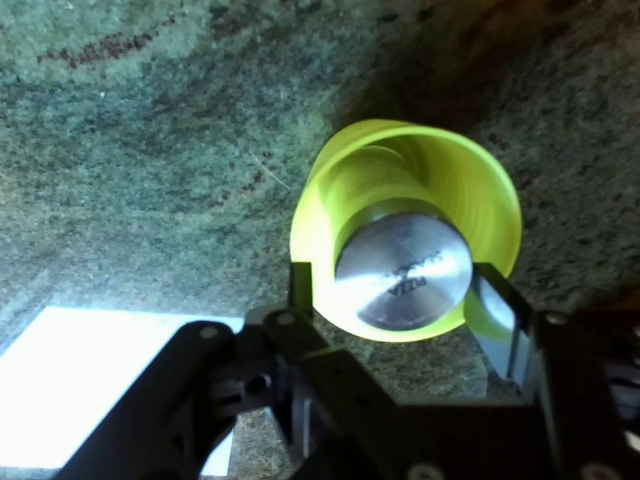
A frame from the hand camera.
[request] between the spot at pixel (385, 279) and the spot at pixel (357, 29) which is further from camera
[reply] Of the spot at pixel (385, 279) and the spot at pixel (357, 29), the more distant from the viewpoint is the spot at pixel (357, 29).
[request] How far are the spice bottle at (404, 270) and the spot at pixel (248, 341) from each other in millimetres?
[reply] The Euclidean distance from the spice bottle at (404, 270) to the spot at pixel (248, 341) measures 57 mm.
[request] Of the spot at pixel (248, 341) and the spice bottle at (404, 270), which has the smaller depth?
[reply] Comparing how far the spot at pixel (248, 341) and the spice bottle at (404, 270) are from the camera, the nearer is the spot at pixel (248, 341).
